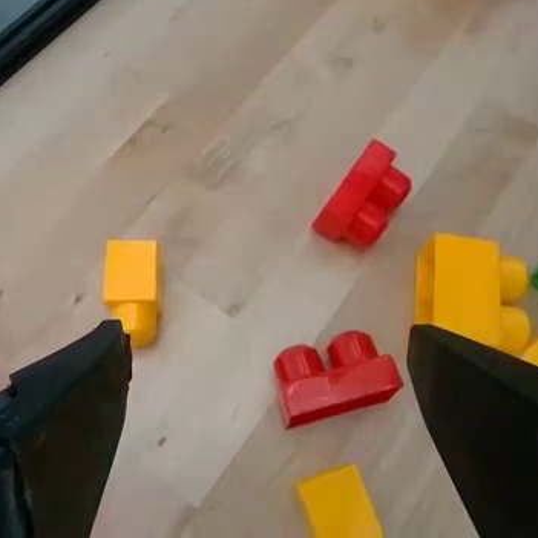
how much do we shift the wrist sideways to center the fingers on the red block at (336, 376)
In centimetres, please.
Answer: Roughly 5.1 centimetres to the right.
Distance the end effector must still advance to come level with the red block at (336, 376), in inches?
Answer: Close to 5.3 inches.
